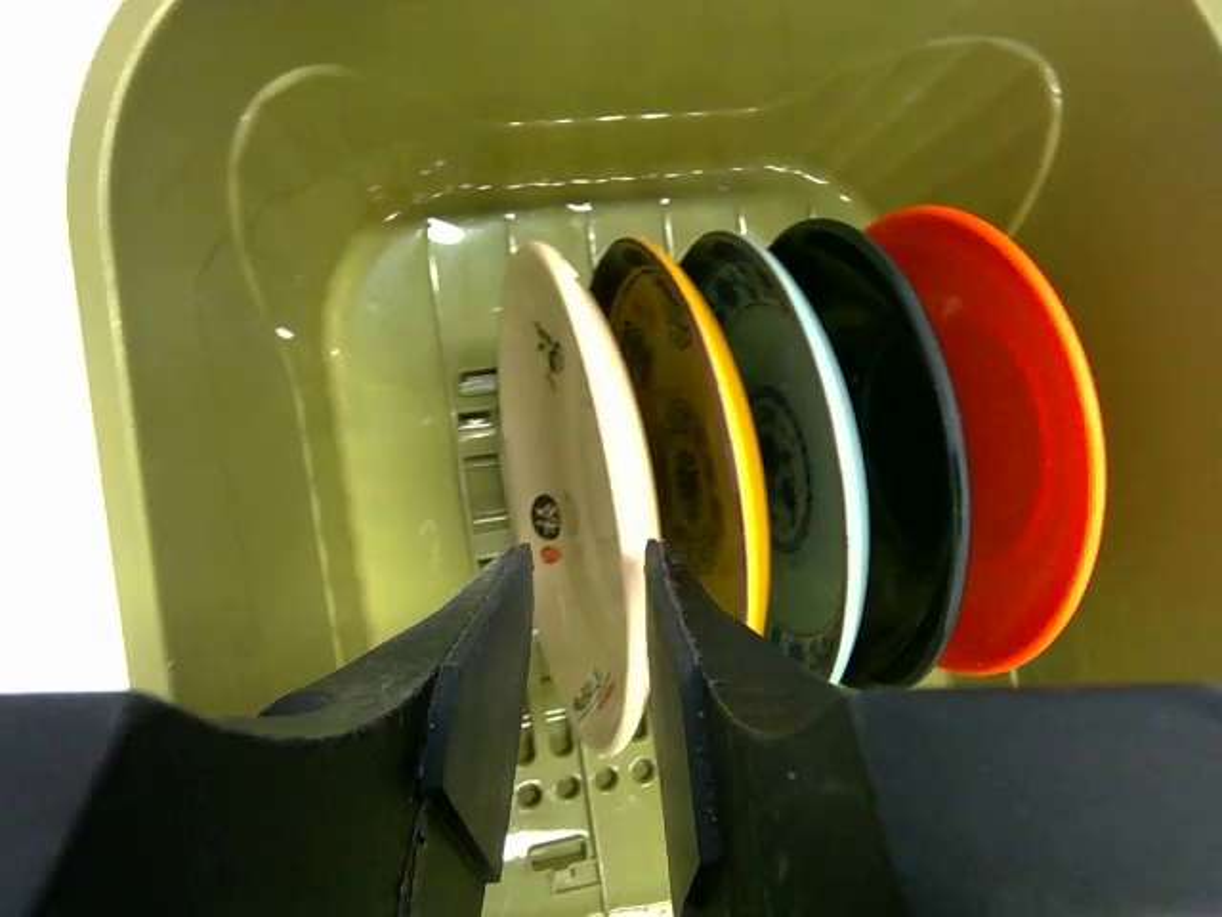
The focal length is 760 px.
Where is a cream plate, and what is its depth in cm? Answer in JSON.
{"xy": [566, 396], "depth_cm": 19.7}
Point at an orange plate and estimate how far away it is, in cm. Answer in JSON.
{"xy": [1024, 386], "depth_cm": 19.9}
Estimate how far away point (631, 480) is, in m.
0.164
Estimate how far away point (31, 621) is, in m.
0.286
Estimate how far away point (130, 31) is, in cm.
14.1
